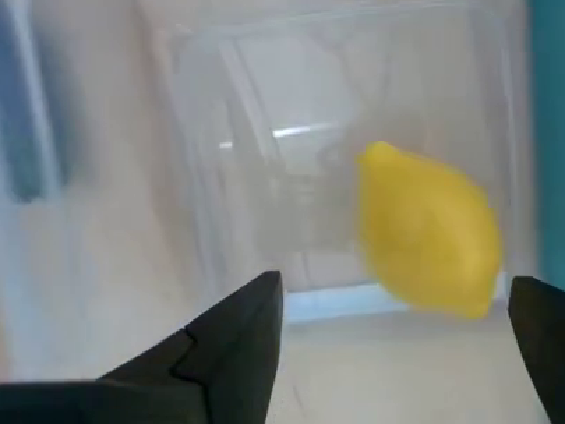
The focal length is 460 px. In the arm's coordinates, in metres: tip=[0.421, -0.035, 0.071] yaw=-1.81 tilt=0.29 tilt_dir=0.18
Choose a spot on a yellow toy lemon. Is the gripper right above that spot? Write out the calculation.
Yellow toy lemon: pixel (430, 232)
Going straight down, the gripper lands at: (397, 262)
Gap right in the picture ≈ 0.011 m
Gap up in the picture ≈ 0.011 m
Picture right, in the arm's axes = (cos(yaw), sin(yaw)) = (cos(-1.81), sin(-1.81)) = (-0.237, -0.972)
Picture up, in the arm's axes = (-sin(yaw), cos(yaw)) = (0.972, -0.237)
Move = gap right × picture right + gap up × picture up = 0.011 × (-0.237, -0.972) + 0.011 × (0.972, -0.237) = (0.008, -0.013) m
New position = tip + move = (0.421, -0.035) + (0.008, -0.013) = (0.429, -0.048) m
Length of the move = √(0.008² + (-0.013)²) = 0.015 m
Lined up (within 0.02 m)? 0.015 < 0.02, so yes
